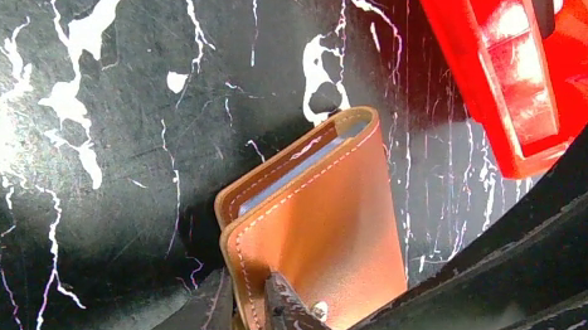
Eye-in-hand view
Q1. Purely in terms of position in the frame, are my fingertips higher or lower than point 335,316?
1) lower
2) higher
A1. 2)

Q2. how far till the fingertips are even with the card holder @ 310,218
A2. 0.7 inches

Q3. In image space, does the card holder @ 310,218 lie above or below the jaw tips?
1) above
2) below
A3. 1)

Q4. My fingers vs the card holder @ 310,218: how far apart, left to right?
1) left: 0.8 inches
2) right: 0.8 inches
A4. 2)

